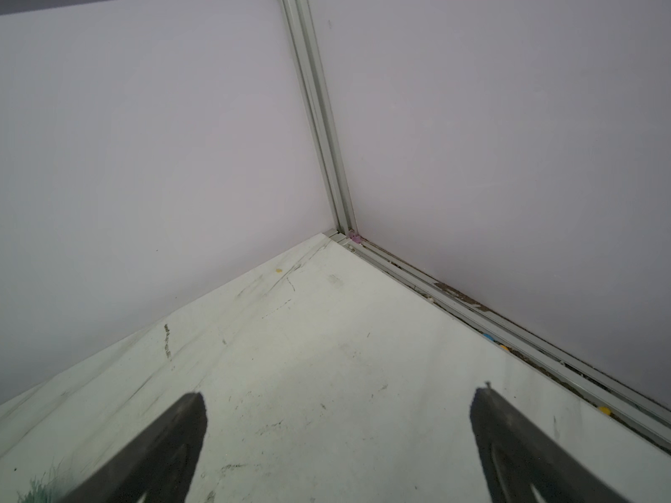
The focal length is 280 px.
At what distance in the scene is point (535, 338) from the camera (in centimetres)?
30.1

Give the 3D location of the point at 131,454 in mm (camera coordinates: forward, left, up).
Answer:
(69, 49, -46)

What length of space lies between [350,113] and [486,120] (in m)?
0.215

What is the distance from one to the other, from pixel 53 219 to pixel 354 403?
41.1cm

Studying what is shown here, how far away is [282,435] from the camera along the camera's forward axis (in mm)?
242

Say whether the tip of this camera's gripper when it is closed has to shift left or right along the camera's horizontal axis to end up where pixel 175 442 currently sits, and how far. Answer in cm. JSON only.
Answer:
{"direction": "left", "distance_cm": 4.4}

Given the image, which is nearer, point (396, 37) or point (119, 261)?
point (396, 37)

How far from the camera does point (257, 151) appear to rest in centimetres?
44.7

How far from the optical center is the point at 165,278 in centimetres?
43.4

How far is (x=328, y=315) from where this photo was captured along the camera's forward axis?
0.342 metres

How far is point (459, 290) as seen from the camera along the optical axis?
1.251 ft

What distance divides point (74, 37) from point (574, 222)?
0.534 meters

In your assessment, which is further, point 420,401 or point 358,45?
point 358,45

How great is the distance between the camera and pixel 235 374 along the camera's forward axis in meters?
0.305

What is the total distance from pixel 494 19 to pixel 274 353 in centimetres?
35.0

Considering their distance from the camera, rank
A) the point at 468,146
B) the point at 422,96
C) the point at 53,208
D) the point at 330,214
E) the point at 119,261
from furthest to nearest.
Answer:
the point at 330,214 → the point at 119,261 → the point at 53,208 → the point at 422,96 → the point at 468,146

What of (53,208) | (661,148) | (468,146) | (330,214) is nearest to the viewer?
(661,148)

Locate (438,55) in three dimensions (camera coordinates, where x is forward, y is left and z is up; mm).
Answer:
(267, -99, 176)

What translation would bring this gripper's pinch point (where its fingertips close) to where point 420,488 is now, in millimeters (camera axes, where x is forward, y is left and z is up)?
(97, -58, -100)

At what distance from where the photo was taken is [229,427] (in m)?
0.258

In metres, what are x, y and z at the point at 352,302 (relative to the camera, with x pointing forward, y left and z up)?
(0.350, -0.021, -0.059)

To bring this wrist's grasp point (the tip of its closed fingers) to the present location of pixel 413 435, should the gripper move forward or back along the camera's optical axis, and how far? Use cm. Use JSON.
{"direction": "forward", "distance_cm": 12.3}

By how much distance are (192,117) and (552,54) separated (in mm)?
404

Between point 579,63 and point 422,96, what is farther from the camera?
point 422,96

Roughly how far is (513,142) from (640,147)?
8.0 centimetres

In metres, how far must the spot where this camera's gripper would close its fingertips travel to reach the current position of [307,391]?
0.190

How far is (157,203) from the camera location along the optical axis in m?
0.400
